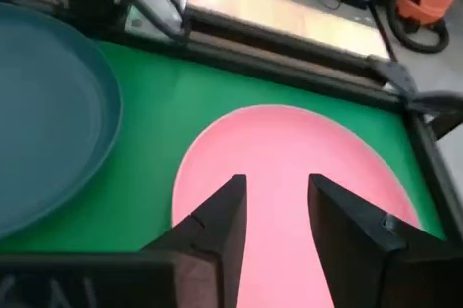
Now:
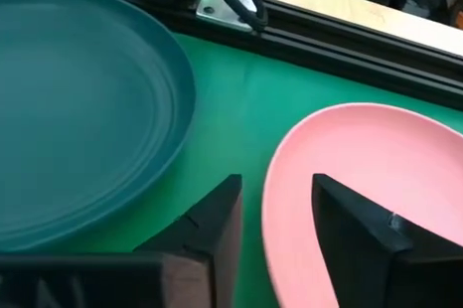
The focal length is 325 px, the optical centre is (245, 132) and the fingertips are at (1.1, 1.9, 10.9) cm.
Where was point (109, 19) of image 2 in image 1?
[42, 36]
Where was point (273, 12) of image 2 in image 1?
[199, 20]
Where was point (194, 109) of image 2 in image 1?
[120, 119]
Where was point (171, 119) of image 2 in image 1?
[101, 126]
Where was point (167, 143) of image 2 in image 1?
[98, 148]
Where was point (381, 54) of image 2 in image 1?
[294, 54]
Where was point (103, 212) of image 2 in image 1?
[41, 212]
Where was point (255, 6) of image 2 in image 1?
[181, 17]
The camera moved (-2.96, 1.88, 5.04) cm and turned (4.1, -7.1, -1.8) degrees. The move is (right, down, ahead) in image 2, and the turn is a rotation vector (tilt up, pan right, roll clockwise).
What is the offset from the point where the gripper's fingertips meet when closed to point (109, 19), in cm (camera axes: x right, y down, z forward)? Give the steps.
Same point in image 1: (42, 36)
Lens distortion: small
Corrected for the turn = (42, 36) rotated by (-4.1, 7.1, 1.8) degrees = (100, 61)
Disparity in y = 61 − 19 = 42 px
Pixels from centre = 61 − 132 = -71 px
Depth = (focal length × move down − pixels from centre × move ahead) / disparity = (325 × 1.88 − (-71) × 5.04) / 42 = (611 − (-357.84)) / 42 = 968.84 / 42 = 23.1 cm
Right of the camera = (x − centre x) × depth / focal length = (109 − 245) × 23.1 / 325 = -9.7 cm
Down from the camera = (y − centre y) × depth / focal length = (19 − 132) × 23.1 / 325 = -8.0 cm
Offset = (right, down, depth) − fingertips = (-9.7, -8.0, 23.1) − (1.1, 1.9, 10.9) = (-10.8, -9.9, 12.2) cm
If I closed now, would that point be between the fingertips? no
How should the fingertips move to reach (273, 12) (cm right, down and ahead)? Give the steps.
Same point in image 1: (199, 20)
Lens distortion: small
Corrected for the turn = (199, 20) rotated by (-4.1, 7.1, 1.8) degrees = (243, 46)
Disparity in y = 46 − 12 = 34 px
Pixels from centre = 46 − 132 = -86 px
Depth = (focal length × move down − pixels from centre × move ahead) / disparity = (325 × 1.88 − (-86) × 5.04) / 34 = (611 − (-433.44)) / 34 = 1044.44 / 34 = 30.7 cm
Right of the camera = (x − centre x) × depth / focal length = (273 − 245) × 30.7 / 325 = 2.6 cm
Down from the camera = (y − centre y) × depth / focal length = (12 − 132) × 30.7 / 325 = -11.3 cm
Offset = (right, down, depth) − fingertips = (2.6, -11.3, 30.7) − (1.1, 1.9, 10.9) = (1.5, -13.2, 19.8) cm
If I closed now, would that point be between the fingertips? no
